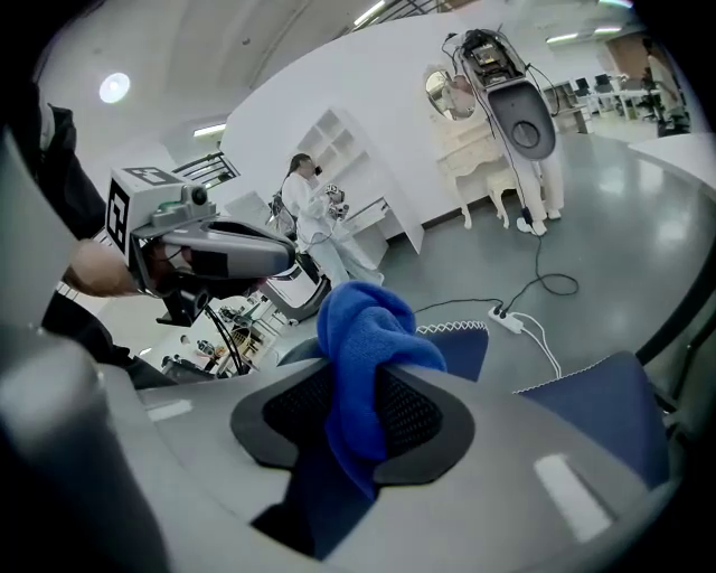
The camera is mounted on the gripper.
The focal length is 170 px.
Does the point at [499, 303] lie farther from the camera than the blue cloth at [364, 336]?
Yes.
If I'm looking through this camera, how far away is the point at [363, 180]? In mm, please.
Approx. 2094 mm.
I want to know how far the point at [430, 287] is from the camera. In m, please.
Approx. 1.362 m.
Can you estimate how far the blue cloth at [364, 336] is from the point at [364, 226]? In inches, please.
Approx. 67.6 in.
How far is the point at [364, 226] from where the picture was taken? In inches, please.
Approx. 67.2 in.
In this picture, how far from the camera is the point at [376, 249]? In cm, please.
Approx. 247.5 cm.
